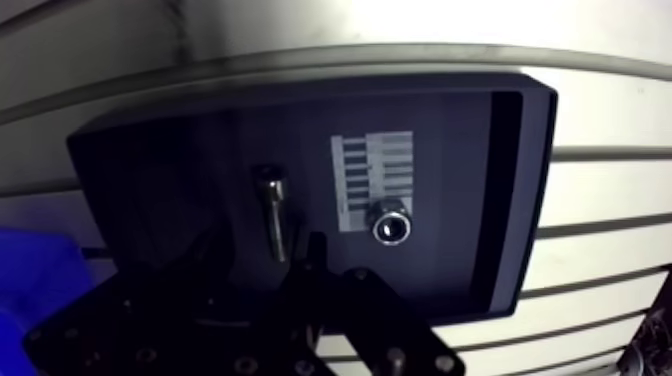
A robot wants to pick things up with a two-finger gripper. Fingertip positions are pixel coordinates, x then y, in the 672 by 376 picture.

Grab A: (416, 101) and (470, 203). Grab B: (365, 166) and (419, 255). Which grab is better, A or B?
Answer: B

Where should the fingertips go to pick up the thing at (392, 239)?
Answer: [[347, 226], [431, 208]]

